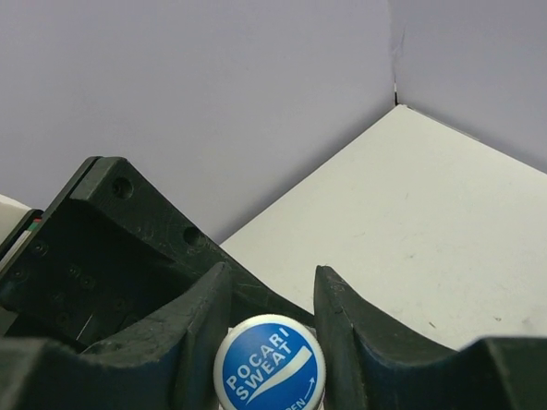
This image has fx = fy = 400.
> I want to know the distance between the gripper fingertips and the blue cap at (x=270, y=374).
1. 0.10 meters
2. 0.07 meters
3. 0.05 meters
3. 0.05 meters
